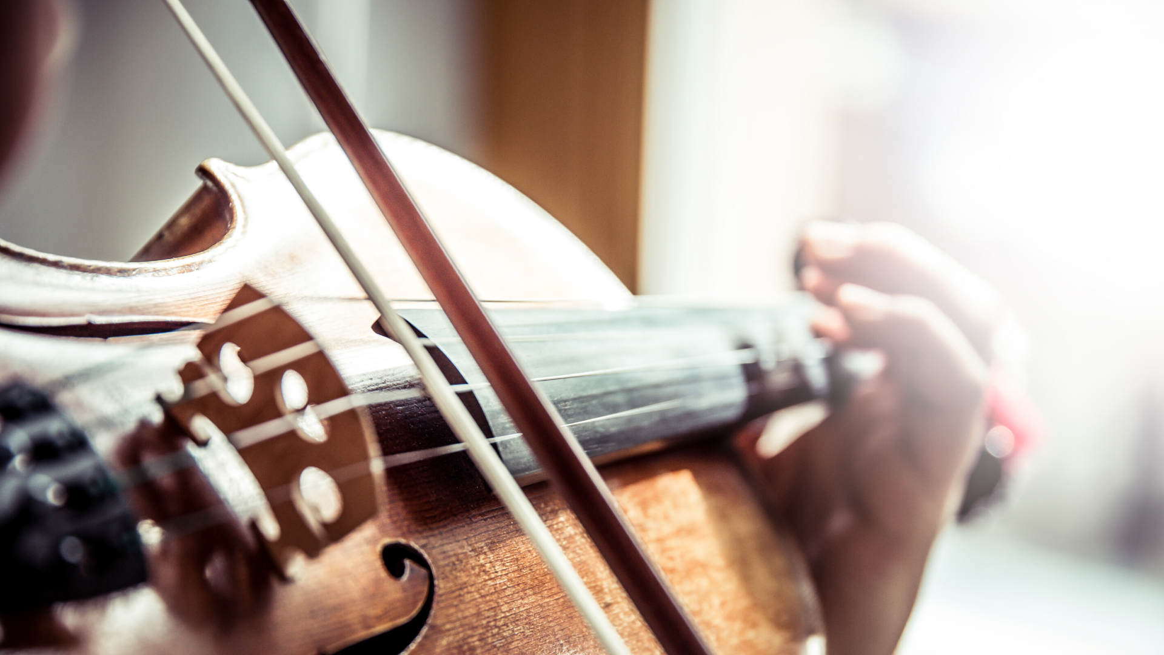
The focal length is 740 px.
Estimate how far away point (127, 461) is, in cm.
9.7
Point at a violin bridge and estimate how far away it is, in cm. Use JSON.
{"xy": [283, 426], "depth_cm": 11.1}
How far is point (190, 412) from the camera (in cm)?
10.4
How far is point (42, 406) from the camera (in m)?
0.095
